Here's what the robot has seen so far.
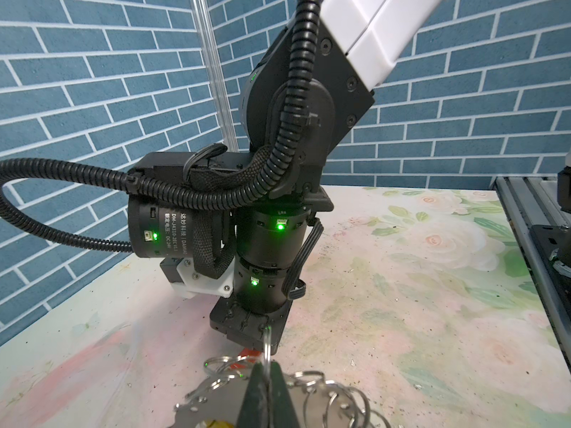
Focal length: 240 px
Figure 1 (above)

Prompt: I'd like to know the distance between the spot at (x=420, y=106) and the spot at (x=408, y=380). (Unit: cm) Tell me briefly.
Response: Straight line: 54.5 cm.

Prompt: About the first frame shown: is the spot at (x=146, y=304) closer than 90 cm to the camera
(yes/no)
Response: Yes.

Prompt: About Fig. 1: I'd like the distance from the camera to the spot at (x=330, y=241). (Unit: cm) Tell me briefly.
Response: Roughly 47.6 cm.

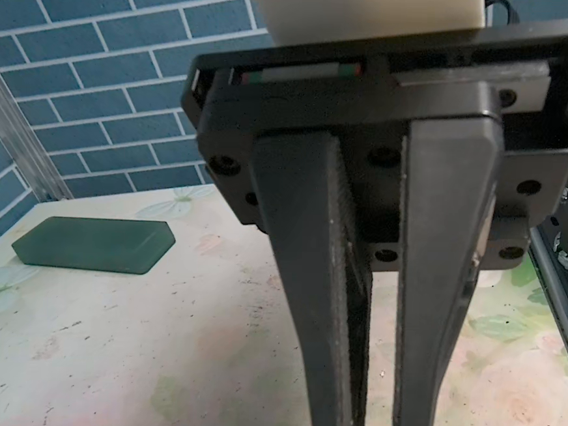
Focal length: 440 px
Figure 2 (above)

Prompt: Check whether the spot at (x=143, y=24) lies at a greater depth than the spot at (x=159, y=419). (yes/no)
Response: Yes.

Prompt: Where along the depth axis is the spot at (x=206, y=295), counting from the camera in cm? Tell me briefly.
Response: Close to 47.8 cm.

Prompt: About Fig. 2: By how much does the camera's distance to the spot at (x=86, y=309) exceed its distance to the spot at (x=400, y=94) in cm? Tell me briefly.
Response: Around 41.9 cm deeper.

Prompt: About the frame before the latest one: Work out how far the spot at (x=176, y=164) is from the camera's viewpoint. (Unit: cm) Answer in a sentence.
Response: That's 14.9 cm.

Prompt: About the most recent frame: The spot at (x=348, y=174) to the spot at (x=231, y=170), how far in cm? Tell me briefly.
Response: Around 3.2 cm.

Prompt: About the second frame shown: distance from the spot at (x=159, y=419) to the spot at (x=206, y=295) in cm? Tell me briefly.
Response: About 14.0 cm, straight-line.

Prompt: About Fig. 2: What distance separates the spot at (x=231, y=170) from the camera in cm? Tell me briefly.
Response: Estimated at 12.0 cm.

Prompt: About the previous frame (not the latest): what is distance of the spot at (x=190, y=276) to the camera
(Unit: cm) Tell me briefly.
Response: Estimated at 21.9 cm.

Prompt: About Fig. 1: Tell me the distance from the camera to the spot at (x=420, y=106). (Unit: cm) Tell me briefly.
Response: 59.3 cm from the camera.

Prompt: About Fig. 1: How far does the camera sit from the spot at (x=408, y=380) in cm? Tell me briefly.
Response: Depth: 25.0 cm.

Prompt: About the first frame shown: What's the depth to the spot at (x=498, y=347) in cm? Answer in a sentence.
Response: It's 27.2 cm away.

